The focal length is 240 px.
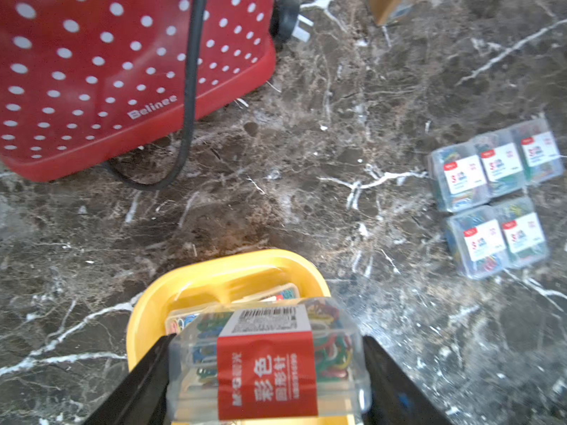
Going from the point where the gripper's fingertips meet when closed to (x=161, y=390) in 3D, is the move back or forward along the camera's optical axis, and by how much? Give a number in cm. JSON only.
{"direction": "back", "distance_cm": 3.3}

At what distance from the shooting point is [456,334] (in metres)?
0.299

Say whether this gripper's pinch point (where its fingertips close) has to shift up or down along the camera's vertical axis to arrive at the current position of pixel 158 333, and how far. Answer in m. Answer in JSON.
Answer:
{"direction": "down", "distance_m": 0.050}

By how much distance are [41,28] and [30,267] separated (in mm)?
217

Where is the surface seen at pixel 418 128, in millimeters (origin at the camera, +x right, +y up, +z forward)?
(166, 99, 312)

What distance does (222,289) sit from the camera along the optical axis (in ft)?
0.805

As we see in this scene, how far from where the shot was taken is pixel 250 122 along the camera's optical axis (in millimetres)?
271

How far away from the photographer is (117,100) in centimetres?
17.2

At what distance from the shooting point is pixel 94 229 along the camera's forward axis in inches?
9.01

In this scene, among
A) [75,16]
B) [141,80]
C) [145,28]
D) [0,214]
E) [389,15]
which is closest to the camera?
[75,16]

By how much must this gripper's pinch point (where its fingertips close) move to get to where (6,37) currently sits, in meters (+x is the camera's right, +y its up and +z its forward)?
(-0.123, 0.128, 0.007)

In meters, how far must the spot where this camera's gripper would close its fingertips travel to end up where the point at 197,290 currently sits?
0.168

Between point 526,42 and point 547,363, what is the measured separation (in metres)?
0.395

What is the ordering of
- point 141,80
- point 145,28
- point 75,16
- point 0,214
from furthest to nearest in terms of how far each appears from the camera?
point 0,214, point 141,80, point 145,28, point 75,16

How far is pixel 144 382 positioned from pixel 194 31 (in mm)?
140

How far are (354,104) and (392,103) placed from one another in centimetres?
4.9

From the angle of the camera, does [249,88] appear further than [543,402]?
No

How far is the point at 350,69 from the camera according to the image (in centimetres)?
30.1

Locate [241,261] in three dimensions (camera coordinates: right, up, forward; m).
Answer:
(-0.035, -0.037, 0.192)

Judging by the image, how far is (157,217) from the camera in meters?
0.242

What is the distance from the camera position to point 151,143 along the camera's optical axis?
246 mm

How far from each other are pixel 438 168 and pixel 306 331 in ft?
0.955

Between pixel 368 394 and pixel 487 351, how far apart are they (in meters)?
0.343

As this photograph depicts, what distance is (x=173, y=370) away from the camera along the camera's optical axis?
6.6 cm

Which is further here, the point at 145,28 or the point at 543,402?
the point at 543,402

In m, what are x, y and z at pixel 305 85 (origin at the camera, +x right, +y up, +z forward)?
(0.024, 0.142, 0.288)
